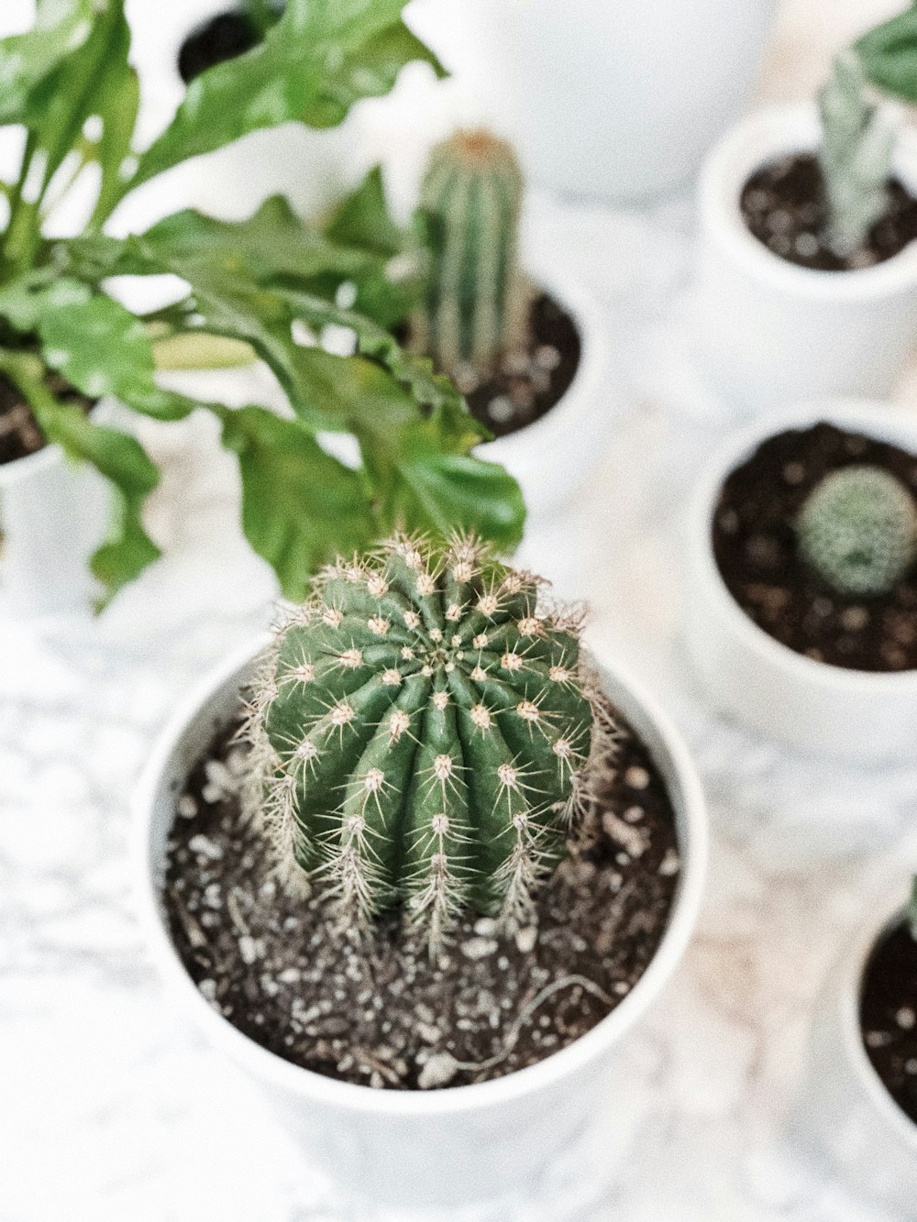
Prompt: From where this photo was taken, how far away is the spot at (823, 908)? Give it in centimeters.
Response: 62.3 centimeters, roughly.

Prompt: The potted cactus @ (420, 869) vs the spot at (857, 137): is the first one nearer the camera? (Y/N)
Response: Y

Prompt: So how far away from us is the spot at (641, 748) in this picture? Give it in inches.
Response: It's about 20.9 inches away.

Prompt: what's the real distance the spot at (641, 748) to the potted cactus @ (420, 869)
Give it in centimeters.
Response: Around 10.1 centimeters.

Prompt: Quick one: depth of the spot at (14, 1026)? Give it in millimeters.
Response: Its depth is about 596 millimeters.

